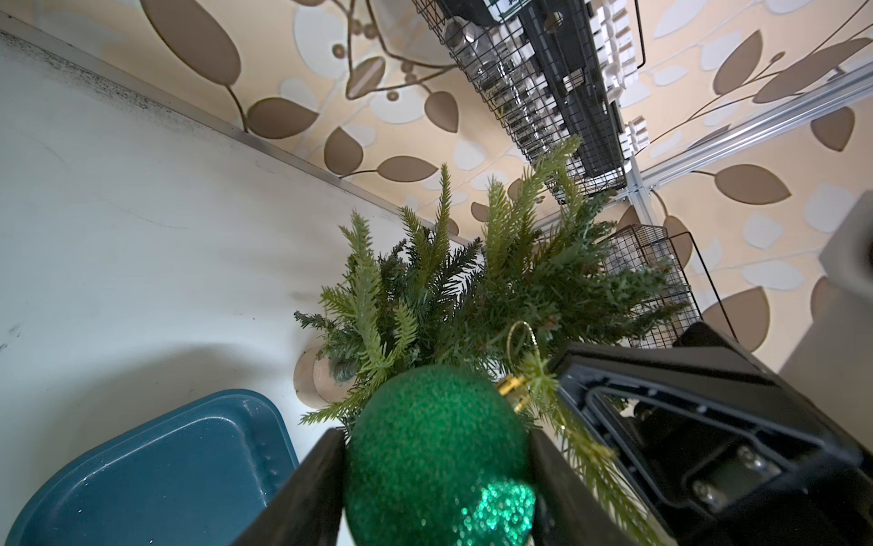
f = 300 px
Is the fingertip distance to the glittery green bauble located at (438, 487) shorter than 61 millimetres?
Yes.

